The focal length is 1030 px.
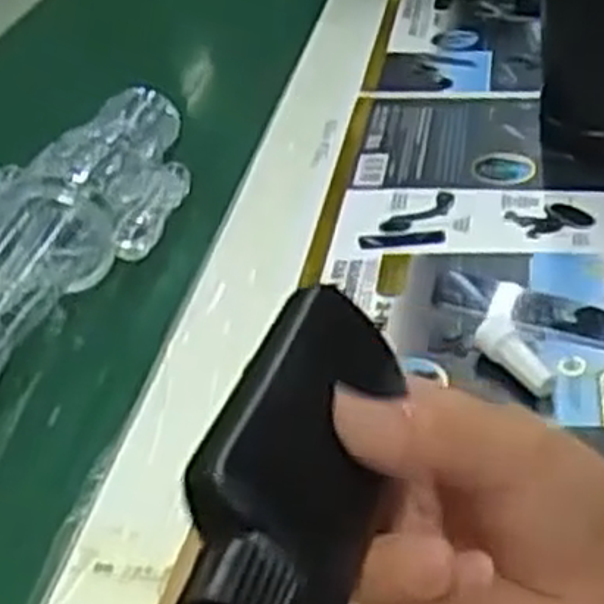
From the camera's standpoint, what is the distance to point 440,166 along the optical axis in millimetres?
699

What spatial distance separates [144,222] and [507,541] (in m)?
0.372

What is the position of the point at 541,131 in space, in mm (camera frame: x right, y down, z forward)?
(168, -119, 700)

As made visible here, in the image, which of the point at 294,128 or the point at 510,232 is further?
the point at 294,128

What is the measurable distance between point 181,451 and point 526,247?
23.2 centimetres

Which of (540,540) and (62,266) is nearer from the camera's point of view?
(540,540)

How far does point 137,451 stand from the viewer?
50.9 centimetres

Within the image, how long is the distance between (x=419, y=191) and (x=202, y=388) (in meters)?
0.208

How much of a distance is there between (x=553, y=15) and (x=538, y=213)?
0.477 feet

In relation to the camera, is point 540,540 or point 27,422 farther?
point 27,422

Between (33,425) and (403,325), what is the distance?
0.761 ft

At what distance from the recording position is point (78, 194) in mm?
616

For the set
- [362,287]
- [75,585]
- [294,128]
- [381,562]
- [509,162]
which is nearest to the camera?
[381,562]

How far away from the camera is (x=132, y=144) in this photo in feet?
2.309

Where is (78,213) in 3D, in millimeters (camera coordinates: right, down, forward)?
(-128, -52, 618)

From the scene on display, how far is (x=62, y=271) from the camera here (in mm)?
634

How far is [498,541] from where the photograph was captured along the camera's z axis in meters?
0.303

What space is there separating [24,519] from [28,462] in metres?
0.038

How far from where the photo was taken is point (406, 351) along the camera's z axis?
1.775 feet

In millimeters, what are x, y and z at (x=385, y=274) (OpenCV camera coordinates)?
(50, -17, 614)

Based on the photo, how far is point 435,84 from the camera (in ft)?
2.648

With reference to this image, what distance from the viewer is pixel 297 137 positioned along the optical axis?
784 mm

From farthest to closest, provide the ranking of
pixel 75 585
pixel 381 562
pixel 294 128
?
pixel 294 128 → pixel 75 585 → pixel 381 562
